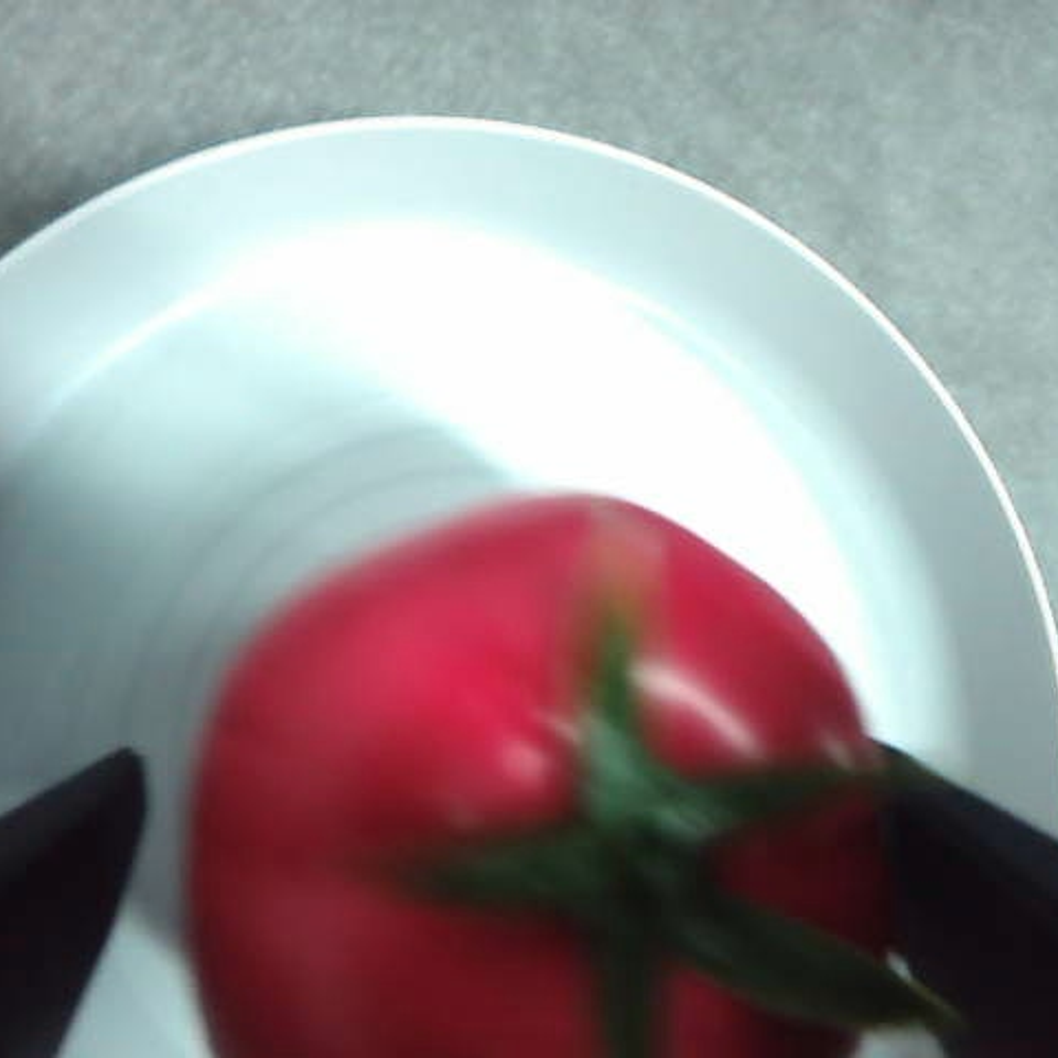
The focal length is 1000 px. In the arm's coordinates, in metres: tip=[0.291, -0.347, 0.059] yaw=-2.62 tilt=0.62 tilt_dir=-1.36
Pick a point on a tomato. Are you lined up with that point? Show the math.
Tomato: pixel (530, 794)
Going straight down, the gripper lands at: (509, 770)
Gap right in the picture ≈ -0.006 m, ignoring height (the point only appears right of the landing spot because of the viewpoint)
Gap up in the picture ≈ -0.002 m
Picture right, in the arm's axes = (cos(yaw), sin(yaw)) = (cos(-2.62), sin(-2.62)) = (-0.867, -0.498)
Picture up, in the arm's axes = (-sin(yaw), cos(yaw)) = (0.498, -0.867)
Move = gap right × picture right + gap up × picture up = -0.006 × (-0.867, -0.498) + (-0.002) × (0.498, -0.867) = (0.004, 0.005) m
Target = tip + move = (0.291, -0.347) + (0.004, 0.005) = (0.295, -0.342) m
Distance to move = √(0.004² + 0.005²) = 0.006 m
Lined up (within 0.02 m)? 0.006 < 0.02, so yes
